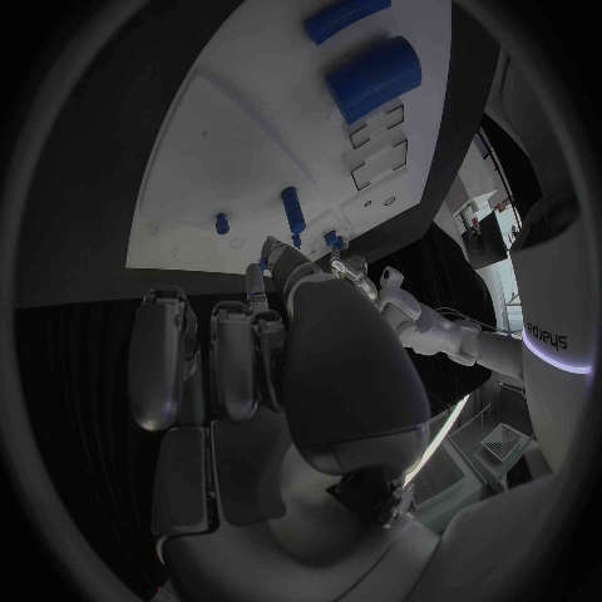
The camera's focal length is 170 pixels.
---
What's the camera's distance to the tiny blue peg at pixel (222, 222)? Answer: ~14.8 centimeters
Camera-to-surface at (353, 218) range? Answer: ~27.7 centimeters
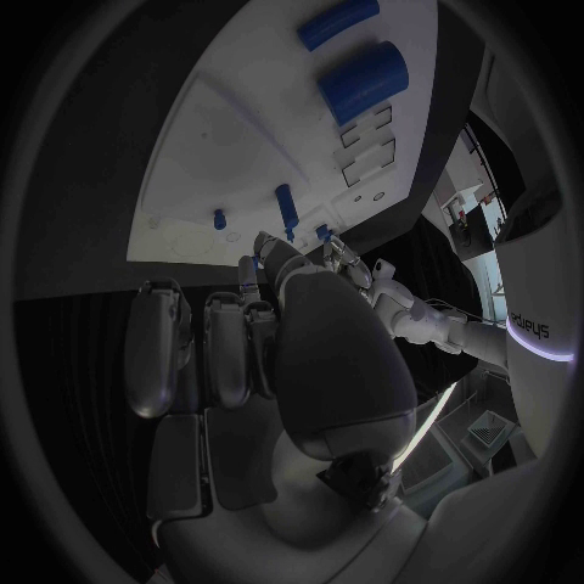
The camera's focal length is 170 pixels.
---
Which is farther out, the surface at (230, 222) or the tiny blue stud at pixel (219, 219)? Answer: the surface at (230, 222)
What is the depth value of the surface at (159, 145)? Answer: ~7.7 centimeters
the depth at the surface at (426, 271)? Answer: ~107.8 centimeters
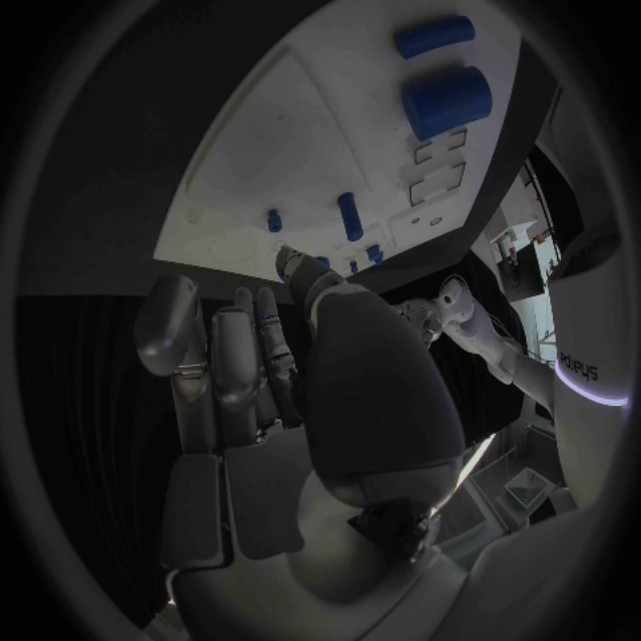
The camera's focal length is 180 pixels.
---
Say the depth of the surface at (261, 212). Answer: ~14.9 centimeters
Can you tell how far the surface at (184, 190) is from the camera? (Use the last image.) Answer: ~11.2 centimeters
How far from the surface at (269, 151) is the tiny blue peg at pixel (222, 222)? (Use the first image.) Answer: ~7.1 centimeters
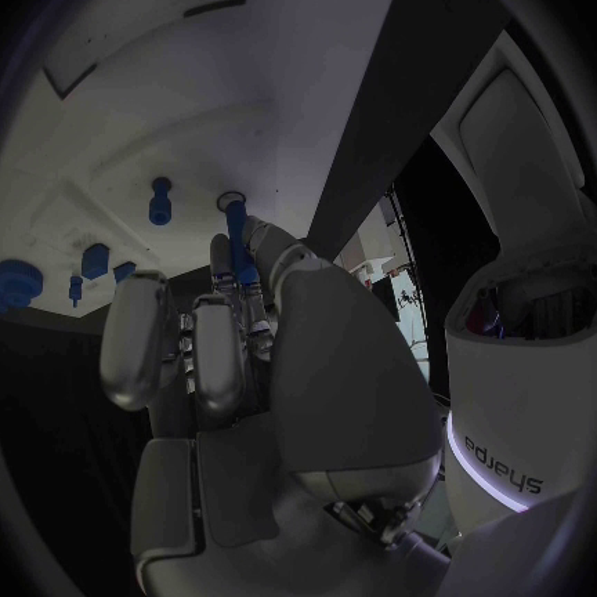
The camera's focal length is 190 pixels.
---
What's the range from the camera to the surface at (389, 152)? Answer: ~14.1 centimeters
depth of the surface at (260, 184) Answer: ~12.5 centimeters
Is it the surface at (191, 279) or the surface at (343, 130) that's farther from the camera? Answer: the surface at (191, 279)
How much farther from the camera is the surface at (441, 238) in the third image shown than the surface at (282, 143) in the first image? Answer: 23.0 centimeters
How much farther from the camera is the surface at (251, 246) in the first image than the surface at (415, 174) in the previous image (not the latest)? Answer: 11.4 centimeters
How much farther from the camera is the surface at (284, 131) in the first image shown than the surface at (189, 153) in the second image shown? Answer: 2.1 centimeters
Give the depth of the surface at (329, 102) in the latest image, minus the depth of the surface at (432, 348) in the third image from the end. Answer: -90.9 centimeters
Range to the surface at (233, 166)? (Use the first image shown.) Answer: ~10.9 centimeters
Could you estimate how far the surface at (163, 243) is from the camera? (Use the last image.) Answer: ~13.9 centimeters
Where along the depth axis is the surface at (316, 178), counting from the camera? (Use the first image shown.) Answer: ~17.2 centimeters
